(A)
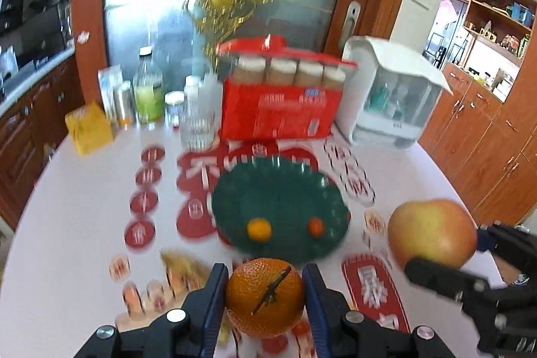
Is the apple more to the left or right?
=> right
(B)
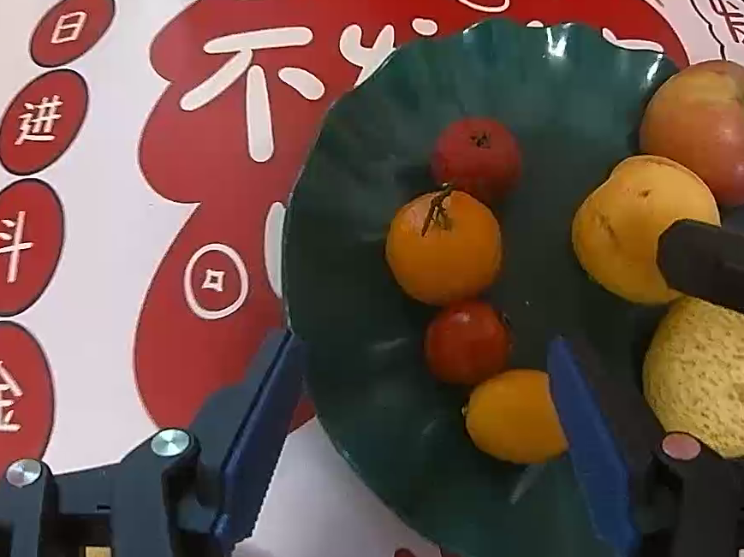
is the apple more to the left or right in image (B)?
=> right
